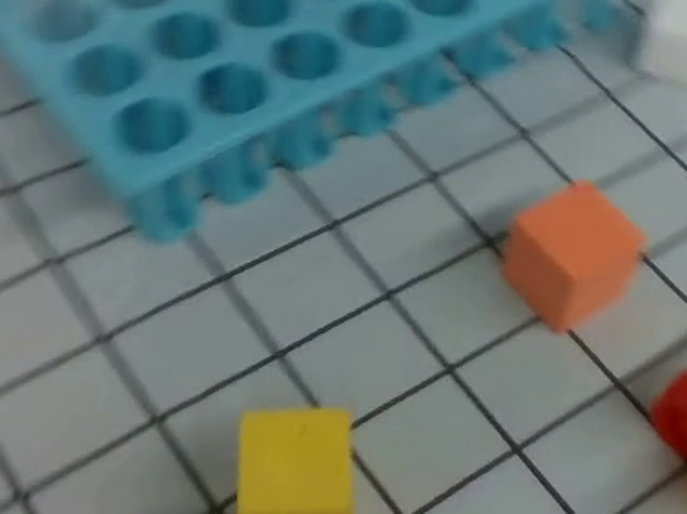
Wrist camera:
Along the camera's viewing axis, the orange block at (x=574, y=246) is 40 cm out.
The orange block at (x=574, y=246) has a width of 5 cm.
